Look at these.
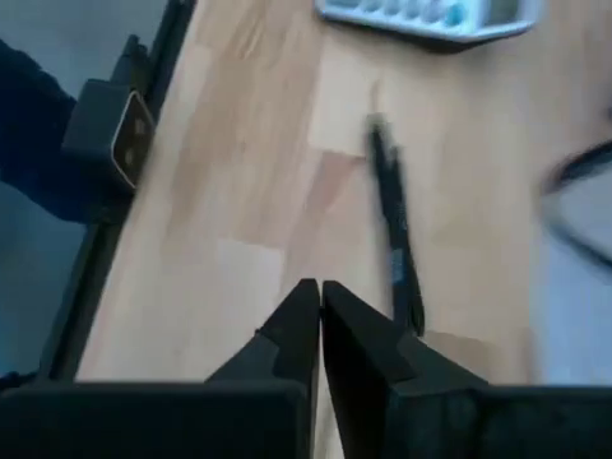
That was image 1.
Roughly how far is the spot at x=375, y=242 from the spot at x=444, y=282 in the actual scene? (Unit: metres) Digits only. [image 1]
0.048

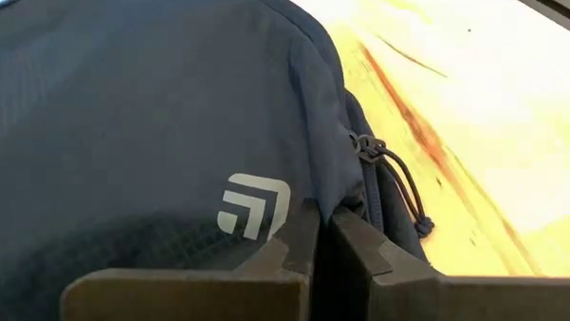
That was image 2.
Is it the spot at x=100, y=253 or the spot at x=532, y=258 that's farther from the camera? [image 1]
spot at x=532, y=258

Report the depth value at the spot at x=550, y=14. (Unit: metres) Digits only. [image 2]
0.196

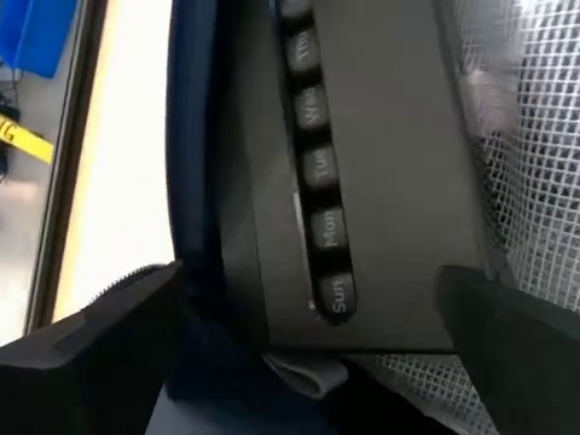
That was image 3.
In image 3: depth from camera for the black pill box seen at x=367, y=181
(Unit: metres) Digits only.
0.124

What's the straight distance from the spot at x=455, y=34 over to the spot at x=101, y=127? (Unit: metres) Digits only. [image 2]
0.232

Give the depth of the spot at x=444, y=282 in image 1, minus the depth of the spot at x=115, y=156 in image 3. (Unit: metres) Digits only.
-0.123

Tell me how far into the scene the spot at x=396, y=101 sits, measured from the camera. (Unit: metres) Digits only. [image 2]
0.198

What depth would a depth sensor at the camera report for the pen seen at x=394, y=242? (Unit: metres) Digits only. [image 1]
0.258

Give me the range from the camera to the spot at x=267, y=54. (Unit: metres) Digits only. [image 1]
0.285

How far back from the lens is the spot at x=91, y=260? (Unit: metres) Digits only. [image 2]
0.123

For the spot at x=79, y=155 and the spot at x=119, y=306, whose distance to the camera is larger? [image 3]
spot at x=79, y=155

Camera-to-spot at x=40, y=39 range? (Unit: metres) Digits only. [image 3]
2.191

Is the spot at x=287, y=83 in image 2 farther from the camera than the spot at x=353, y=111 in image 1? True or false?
false

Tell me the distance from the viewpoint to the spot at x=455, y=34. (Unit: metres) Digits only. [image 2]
0.214

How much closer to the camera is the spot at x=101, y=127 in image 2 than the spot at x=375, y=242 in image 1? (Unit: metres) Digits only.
0.104

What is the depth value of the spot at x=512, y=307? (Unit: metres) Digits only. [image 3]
0.080

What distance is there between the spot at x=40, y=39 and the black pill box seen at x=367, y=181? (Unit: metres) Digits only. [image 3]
2.737

